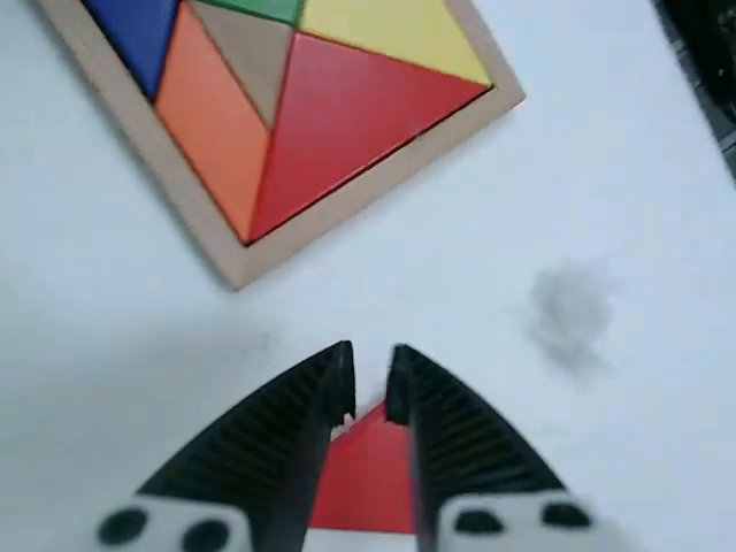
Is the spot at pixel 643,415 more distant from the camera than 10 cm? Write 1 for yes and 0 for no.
1
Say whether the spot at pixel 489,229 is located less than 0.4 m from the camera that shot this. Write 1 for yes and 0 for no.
1
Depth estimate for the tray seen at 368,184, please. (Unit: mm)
About 182 mm
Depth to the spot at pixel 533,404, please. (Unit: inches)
About 8.2 in
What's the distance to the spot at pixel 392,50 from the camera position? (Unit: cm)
About 18.5 cm
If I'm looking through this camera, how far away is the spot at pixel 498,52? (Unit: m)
About 0.195 m
